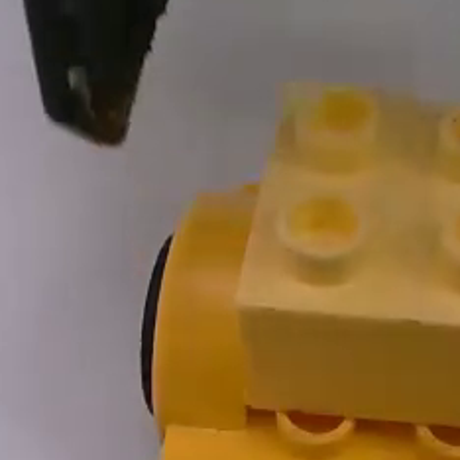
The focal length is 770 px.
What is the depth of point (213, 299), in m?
0.083
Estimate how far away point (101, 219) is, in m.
0.134
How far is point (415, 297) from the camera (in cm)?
7.2
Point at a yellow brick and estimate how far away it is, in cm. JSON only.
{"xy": [398, 297], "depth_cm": 7.1}
